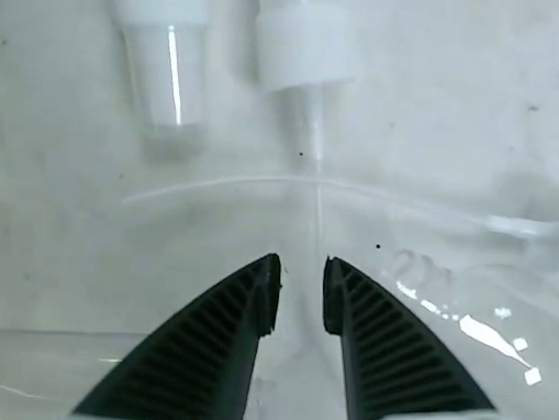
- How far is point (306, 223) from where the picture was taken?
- Approx. 13.9 cm
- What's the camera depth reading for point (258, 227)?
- Approx. 14.1 cm
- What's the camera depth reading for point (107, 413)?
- Approx. 8.2 cm
